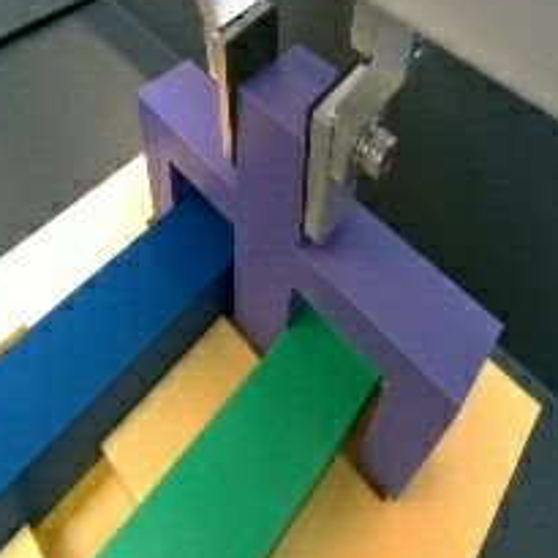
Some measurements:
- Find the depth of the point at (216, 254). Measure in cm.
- About 19.3 centimetres.
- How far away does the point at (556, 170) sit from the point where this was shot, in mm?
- About 232 millimetres.
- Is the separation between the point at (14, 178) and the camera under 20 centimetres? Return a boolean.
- False
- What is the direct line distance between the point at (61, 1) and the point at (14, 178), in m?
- About 0.181 metres.
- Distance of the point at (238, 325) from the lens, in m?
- About 0.210 metres.
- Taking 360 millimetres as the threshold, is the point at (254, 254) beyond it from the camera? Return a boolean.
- False
